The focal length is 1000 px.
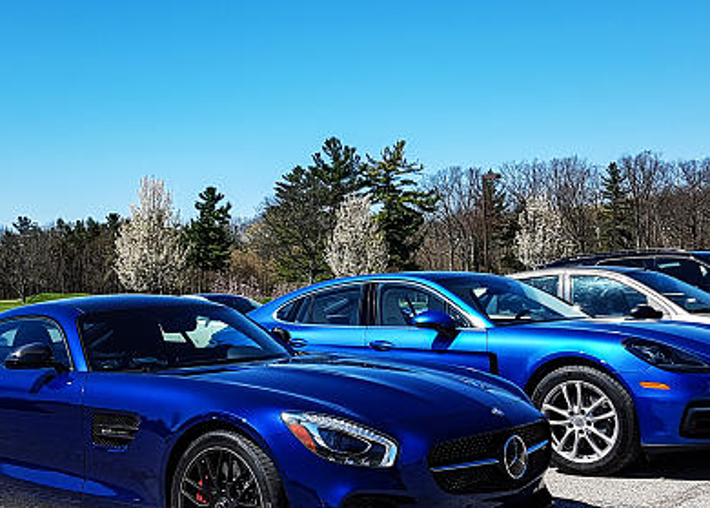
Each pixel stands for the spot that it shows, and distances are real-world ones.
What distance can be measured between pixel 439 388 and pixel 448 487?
0.70m

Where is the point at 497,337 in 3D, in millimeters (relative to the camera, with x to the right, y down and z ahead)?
(1069, 626, 7509)

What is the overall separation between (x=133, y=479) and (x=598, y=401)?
3.44 metres

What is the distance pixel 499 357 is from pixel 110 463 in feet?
10.8

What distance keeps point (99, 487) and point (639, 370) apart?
12.1 feet

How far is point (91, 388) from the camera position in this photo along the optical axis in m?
5.29

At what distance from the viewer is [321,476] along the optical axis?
4415 mm

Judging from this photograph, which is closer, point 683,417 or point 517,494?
point 517,494

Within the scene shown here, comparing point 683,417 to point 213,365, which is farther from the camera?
point 683,417

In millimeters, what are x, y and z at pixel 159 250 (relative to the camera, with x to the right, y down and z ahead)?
(-13449, -251, 68967)

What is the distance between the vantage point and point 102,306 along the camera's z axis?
236 inches

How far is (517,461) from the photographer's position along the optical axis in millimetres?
4809

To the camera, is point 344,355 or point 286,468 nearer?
point 286,468

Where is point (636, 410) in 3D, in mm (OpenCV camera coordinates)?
(1908, 1062, 6817)

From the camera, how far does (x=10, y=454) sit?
5.65 metres

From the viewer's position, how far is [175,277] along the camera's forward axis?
68.6 m

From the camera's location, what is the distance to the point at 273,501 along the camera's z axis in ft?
14.6

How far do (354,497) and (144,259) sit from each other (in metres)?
65.5

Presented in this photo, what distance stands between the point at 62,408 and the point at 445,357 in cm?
314

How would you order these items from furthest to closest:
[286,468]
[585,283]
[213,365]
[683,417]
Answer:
[585,283], [683,417], [213,365], [286,468]

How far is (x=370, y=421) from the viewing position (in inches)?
179

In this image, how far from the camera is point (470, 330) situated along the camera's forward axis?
7650 millimetres

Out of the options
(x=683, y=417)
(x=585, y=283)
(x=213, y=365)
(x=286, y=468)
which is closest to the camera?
(x=286, y=468)
